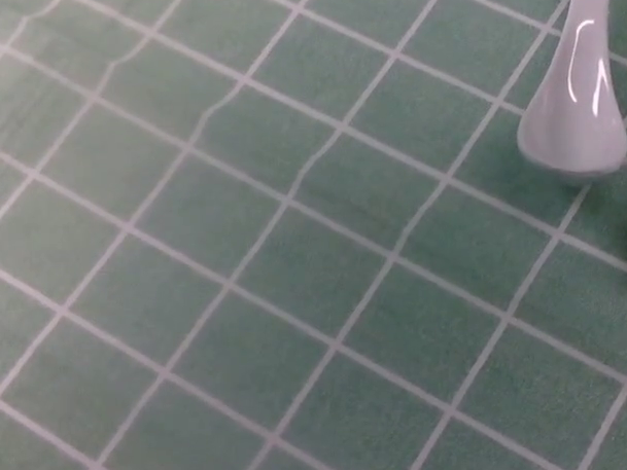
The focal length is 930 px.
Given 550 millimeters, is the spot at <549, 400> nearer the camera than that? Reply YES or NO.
YES
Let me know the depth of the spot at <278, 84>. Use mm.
391 millimeters
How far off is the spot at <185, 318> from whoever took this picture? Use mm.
353 millimeters
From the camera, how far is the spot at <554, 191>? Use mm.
346 millimeters
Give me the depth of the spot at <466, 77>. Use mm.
375 millimeters
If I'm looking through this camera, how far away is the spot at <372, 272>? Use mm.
346 millimeters
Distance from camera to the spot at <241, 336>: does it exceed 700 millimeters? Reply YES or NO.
NO
